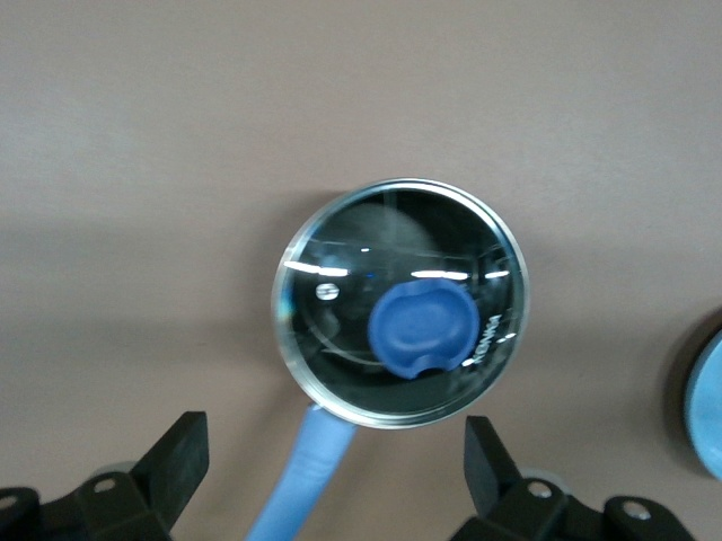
1. distance from camera to the blue handle at <299, 479> in mm?
299 mm
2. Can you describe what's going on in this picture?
A round, glass-topped object with a metal rim and a blue handle sits on a plain beige surface, with bright lights reflected in the glass. Two black gripper fingers reach in from the bottom of the view, and part of a light blue object shows at the right edge.
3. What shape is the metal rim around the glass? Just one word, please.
Round
4. How far from the blue handle at <299, 479> is the lid at <340, 317> in mm?
115 mm
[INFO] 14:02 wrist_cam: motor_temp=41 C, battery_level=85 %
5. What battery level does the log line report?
The log line reports a battery level of 85 %.
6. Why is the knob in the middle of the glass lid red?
The knob in the middle of the lid is actually blue, not red.
